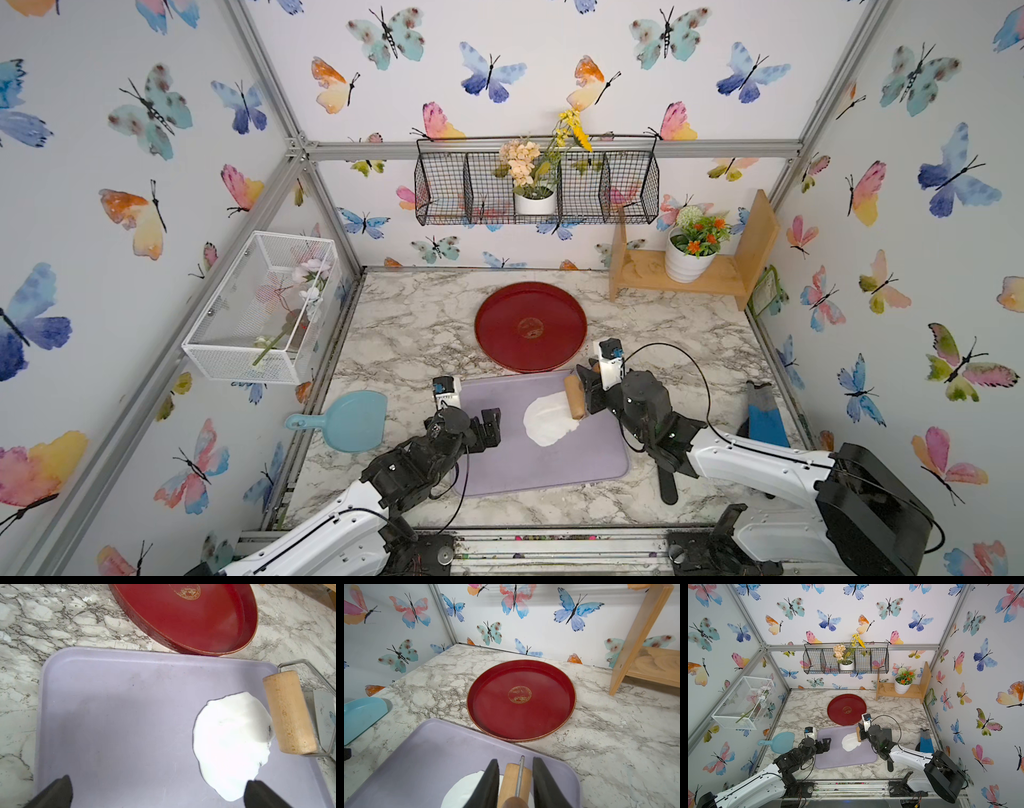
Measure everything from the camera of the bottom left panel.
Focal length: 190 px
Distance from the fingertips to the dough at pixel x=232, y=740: 19.2 cm.
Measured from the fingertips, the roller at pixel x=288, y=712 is 19.7 cm away.
